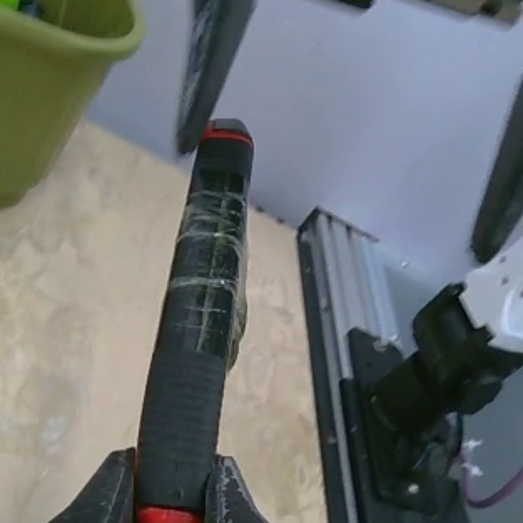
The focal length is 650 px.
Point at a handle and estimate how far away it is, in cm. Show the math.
Pixel: (199, 304)
Edges: (158, 338), (232, 351)
Apparent size = √((232 − 158)² + (351 − 338)²) = 75 px
Actual size ≈ 1.7 cm
Depth = focal length × actual size ÷ apparent size = 650 × 1.7 ÷ 75 = 14.7 cm
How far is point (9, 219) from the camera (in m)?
0.518
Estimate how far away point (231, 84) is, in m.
0.681
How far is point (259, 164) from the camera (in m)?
0.752
